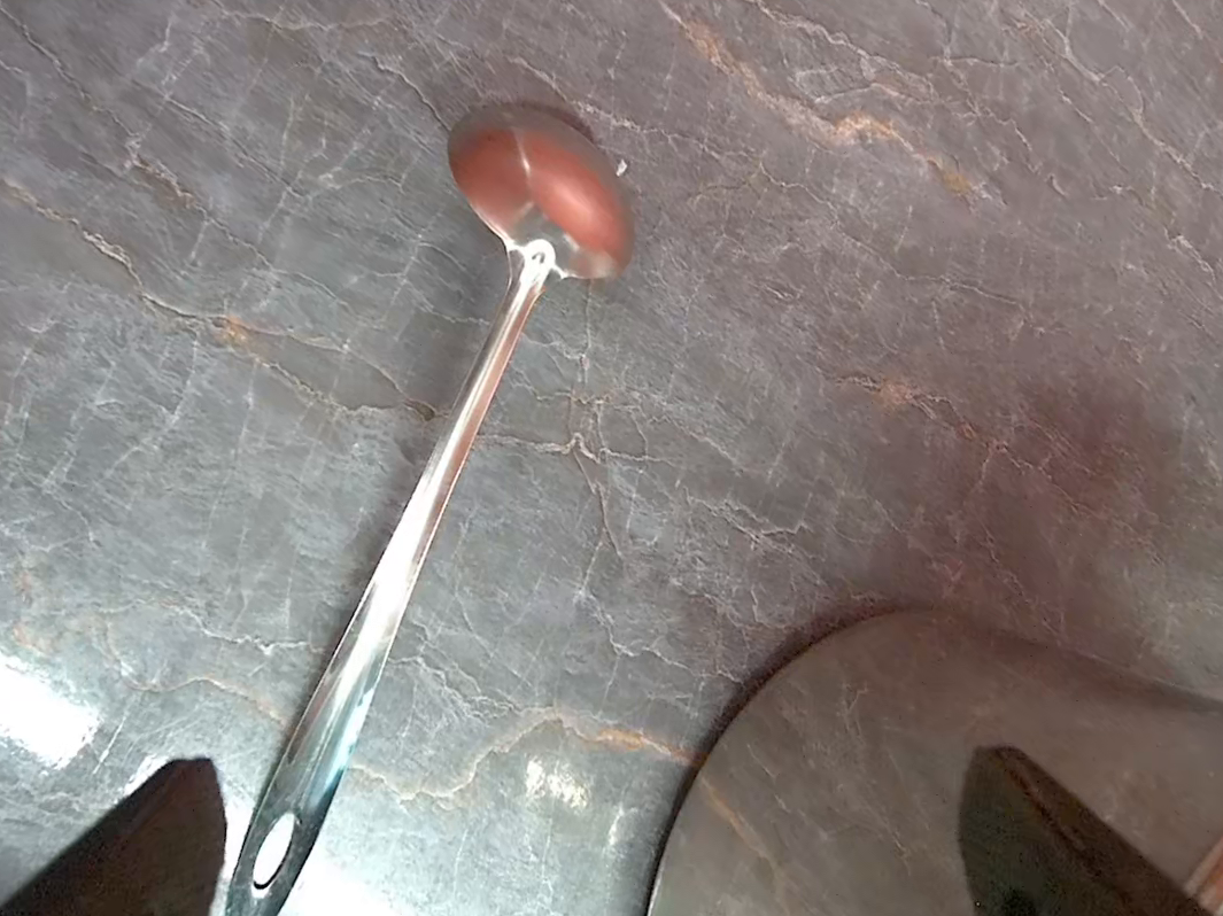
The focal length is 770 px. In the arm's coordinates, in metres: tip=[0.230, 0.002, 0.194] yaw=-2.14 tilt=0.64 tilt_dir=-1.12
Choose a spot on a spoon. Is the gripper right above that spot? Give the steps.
Spoon: at (426, 478)
Spot straight below the gripper: (400, 544)
Offset right in the image ≈ 0.010 m
Offset up in the image ≈ 0.020 m
Image right, in the arm's axes = (cos(yaw), sin(yaw)) = (cos(-2.14), sin(-2.14)) = (-0.539, -0.842)
Image up, in the arm's axes = (-sin(yaw), cos(yaw)) = (0.842, -0.539)
Move = offset right × image right + offset up × image up = 0.010 × (-0.539, -0.842) + 0.020 × (0.842, -0.539) = (0.011, -0.019) m
Goal = tip + move = (0.230, 0.002) + (0.011, -0.019) = (0.241, -0.017) m
Length of the move = √(0.011² + (-0.019)²) = 0.022 m
Lined up (within 0.02 m)? 0.022 ≥ 0.02, so no
